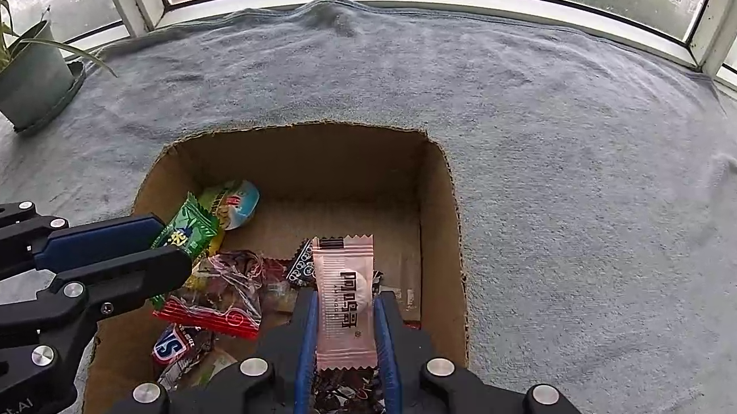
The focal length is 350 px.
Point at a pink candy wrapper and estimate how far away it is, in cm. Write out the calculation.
Pixel: (344, 261)
Opposite edges: (342, 238), (347, 367)
Size in pixels = √((347 − 342)² + (367 − 238)²) = 129 px
Physical size ≈ 4.8 cm
Depth = focal length × physical size ÷ size in pixels = 350 × 4.8 ÷ 129 = 13.0 cm
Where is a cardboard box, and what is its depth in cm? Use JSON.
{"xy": [322, 177], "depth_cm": 22.1}
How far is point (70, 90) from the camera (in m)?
0.383
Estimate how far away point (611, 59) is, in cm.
31.1
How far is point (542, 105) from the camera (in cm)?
27.5
